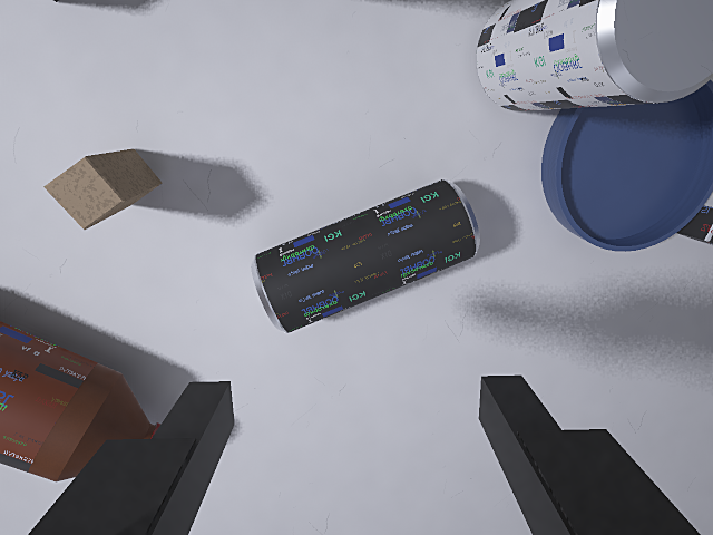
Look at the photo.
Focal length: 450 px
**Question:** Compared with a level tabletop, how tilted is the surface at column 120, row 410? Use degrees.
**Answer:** 73

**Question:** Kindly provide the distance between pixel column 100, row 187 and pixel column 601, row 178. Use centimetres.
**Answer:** 31.1

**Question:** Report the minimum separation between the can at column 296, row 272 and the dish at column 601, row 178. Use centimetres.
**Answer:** 6.7

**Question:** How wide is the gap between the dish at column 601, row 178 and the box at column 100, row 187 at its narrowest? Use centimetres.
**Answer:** 24.9

